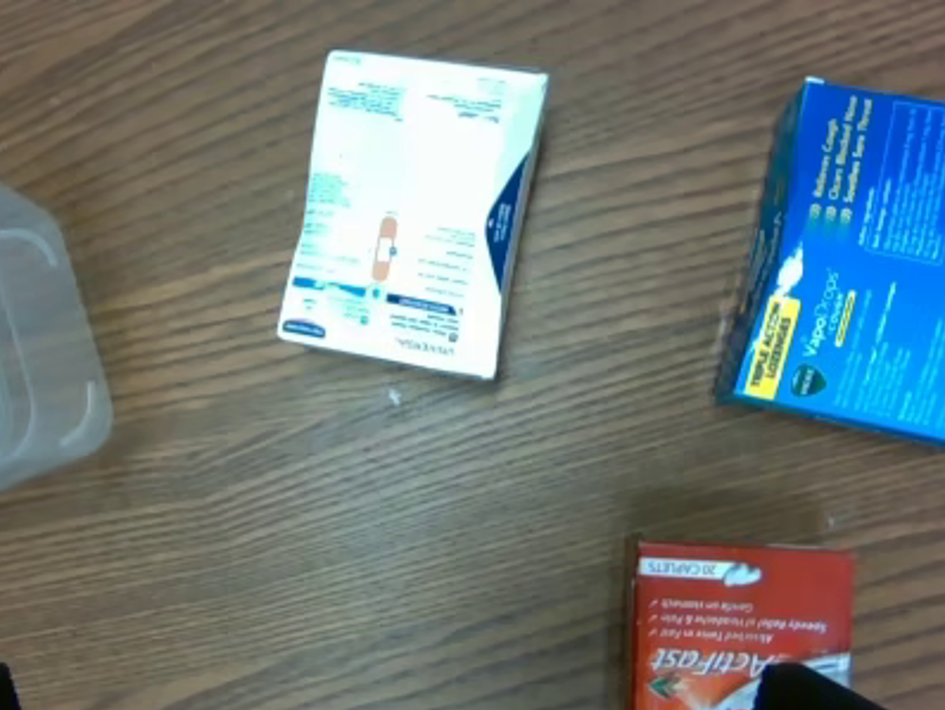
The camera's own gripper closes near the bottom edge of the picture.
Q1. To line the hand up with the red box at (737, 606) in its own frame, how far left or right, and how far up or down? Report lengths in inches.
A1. 4.8 inches right, 3.7 inches down

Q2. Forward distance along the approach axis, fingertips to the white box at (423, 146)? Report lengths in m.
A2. 0.221 meters

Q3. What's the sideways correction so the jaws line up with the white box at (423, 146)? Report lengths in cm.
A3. 1.7 centimeters right

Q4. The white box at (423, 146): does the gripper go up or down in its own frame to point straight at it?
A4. up

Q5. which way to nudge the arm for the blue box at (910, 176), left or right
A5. right

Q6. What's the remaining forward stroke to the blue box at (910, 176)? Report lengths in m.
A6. 0.197 meters

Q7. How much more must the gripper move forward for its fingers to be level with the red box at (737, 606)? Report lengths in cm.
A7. 14.1 centimeters

